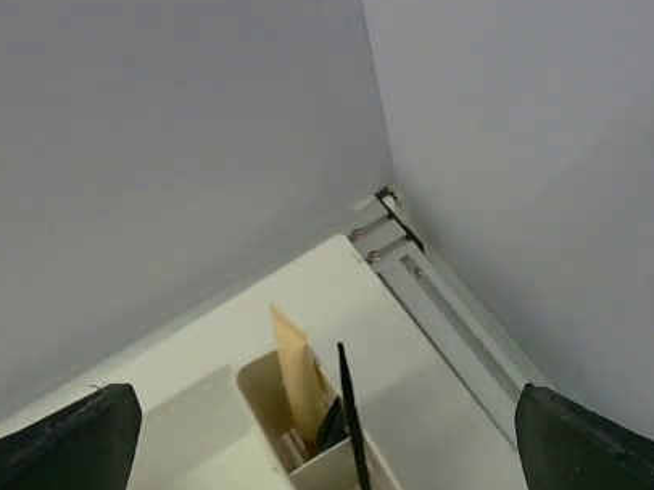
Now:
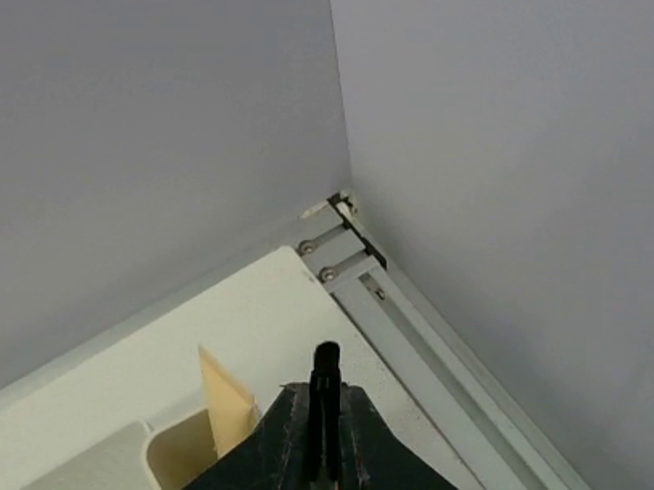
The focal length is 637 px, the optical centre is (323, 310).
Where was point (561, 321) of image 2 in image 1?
[555, 290]
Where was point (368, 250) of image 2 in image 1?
[408, 236]
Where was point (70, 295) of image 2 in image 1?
[168, 277]
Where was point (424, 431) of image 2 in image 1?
[450, 381]
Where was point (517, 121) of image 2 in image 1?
[508, 135]
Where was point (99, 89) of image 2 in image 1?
[192, 119]
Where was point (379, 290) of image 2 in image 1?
[417, 269]
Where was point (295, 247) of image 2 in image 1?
[348, 235]
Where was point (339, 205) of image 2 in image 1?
[385, 198]
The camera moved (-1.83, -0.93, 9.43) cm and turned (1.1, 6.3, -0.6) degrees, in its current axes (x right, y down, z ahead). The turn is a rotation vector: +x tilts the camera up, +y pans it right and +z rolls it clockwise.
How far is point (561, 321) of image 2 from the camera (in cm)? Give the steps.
Same point in image 1: (555, 290)
Lens distortion: small
Without the rotation = (555, 290) rotated by (-1.1, -6.3, 0.6) degrees = (478, 305)
Disparity in x = 478 - 561 = -83 px
Pixels from centre = 478 - 323 = 155 px
Depth = (focal length * move right - pixels from centre * move ahead) / disparity = (637 * (-1.83) - 155 * 9.43) / (-83) = (-1165.71 - 1461.65) / (-83) = -2627.36 / (-83) = 31.7 cm
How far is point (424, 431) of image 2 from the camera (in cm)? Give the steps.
Same point in image 1: (450, 381)
Lens distortion: small
Without the rotation = (450, 381) rotated by (-1.1, -6.3, 0.6) degrees = (378, 393)
Disparity in x = 378 - 424 = -46 px
Pixels from centre = 378 - 323 = 55 px
Depth = (focal length * move right - pixels from centre * move ahead) / disparity = (637 * (-1.83) - 55 * 9.43) / (-46) = (-1165.71 - 518.65) / (-46) = -1684.36 / (-46) = 36.6 cm
